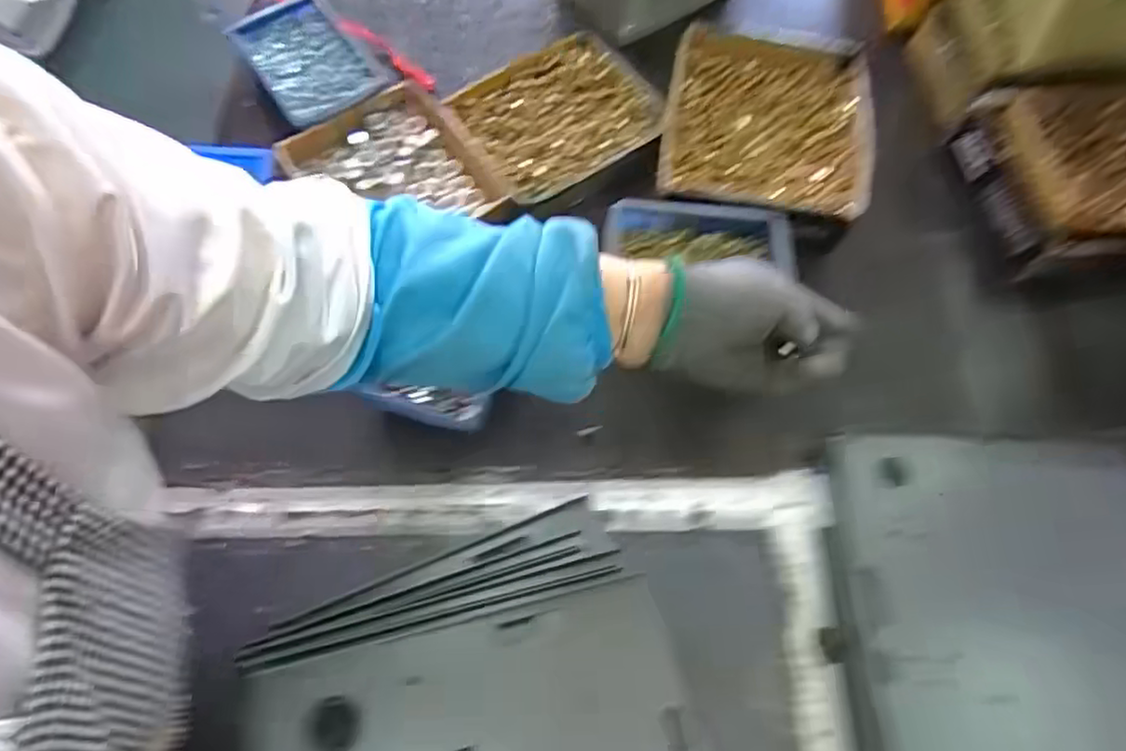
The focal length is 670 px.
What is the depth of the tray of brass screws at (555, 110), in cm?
60.4
